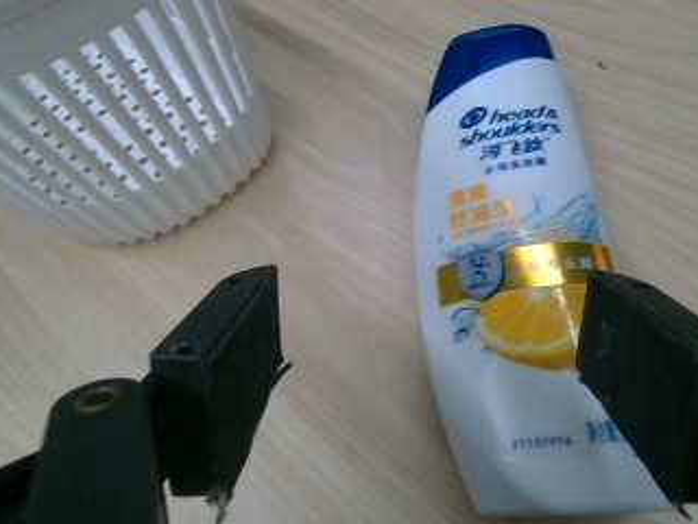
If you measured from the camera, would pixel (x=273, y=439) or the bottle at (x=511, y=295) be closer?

the bottle at (x=511, y=295)

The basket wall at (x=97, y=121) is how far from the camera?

14.0 cm

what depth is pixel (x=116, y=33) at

12.9 cm

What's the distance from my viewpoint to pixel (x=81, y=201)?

16.6 cm

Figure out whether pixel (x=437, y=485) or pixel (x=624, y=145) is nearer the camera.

pixel (x=437, y=485)

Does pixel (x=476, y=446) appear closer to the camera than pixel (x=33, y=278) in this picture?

yes

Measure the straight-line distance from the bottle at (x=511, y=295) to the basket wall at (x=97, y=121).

12.7 cm

